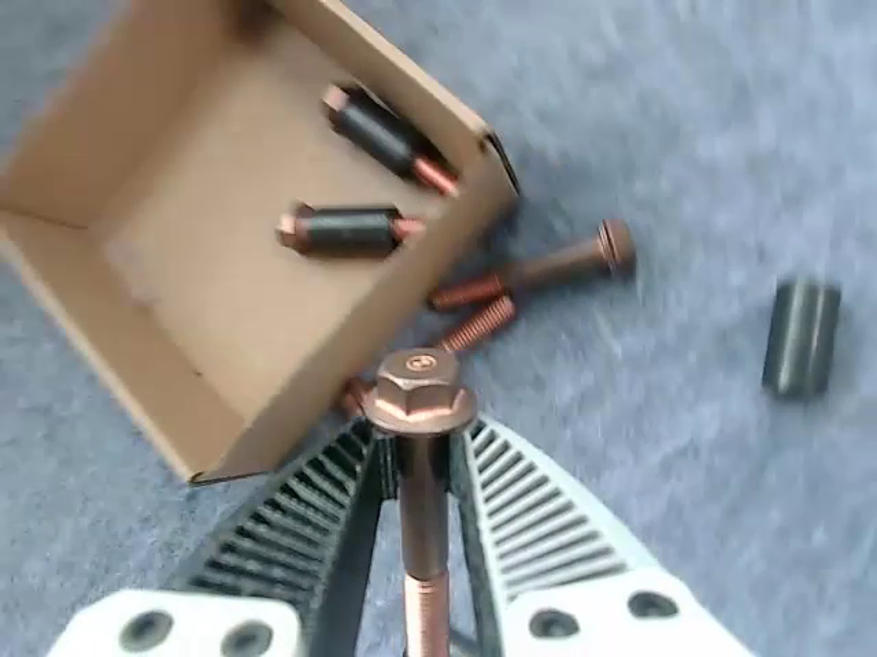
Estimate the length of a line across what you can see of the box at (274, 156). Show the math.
True size ≈ 15.2 cm
Opposite edges: (89, 361), (381, 38)
Size in pixels = √((381 - 89)² + (361 - 38)²) = 435 px
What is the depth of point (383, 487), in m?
0.115
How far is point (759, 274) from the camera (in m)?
0.207
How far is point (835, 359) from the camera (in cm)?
19.7
